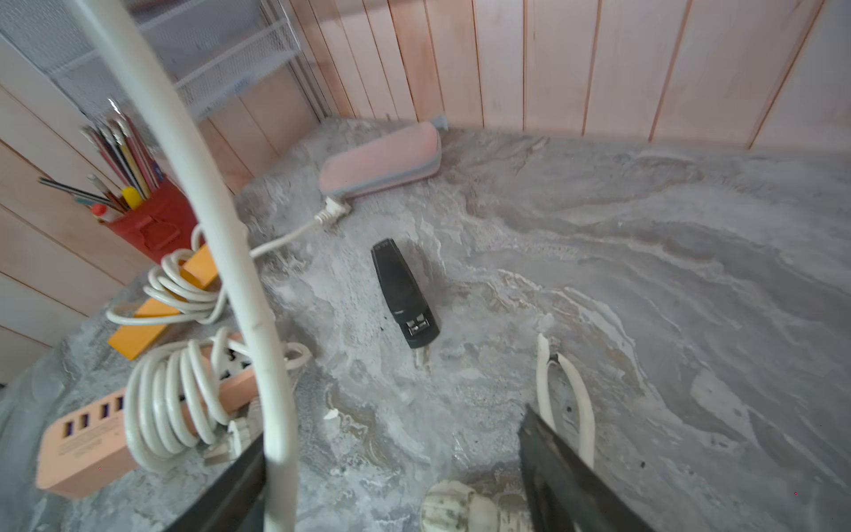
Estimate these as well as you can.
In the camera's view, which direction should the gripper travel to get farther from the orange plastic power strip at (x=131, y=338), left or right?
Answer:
Right.
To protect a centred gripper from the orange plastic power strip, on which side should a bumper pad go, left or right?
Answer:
Left.
